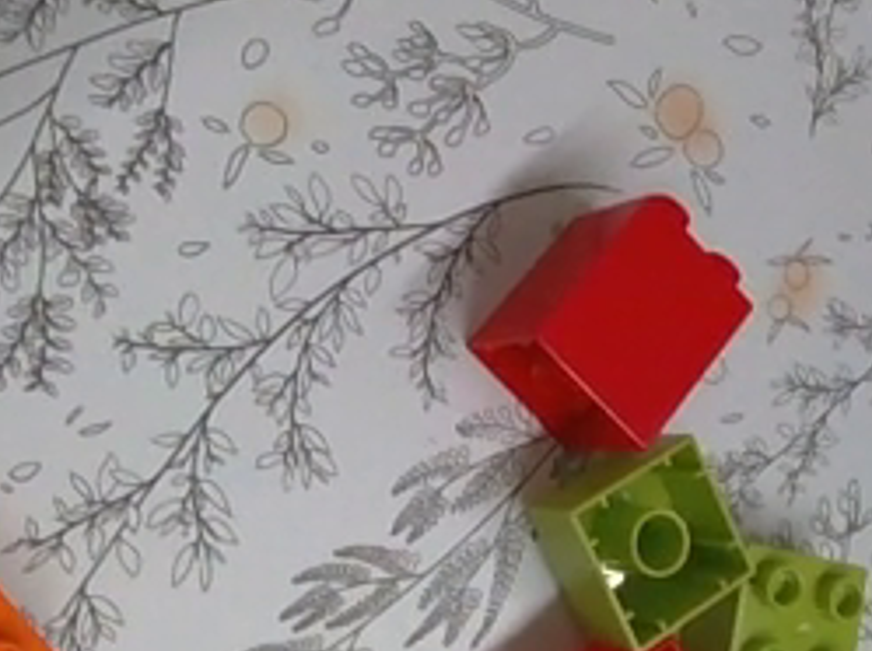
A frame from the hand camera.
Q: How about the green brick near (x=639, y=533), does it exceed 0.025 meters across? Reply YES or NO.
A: YES.
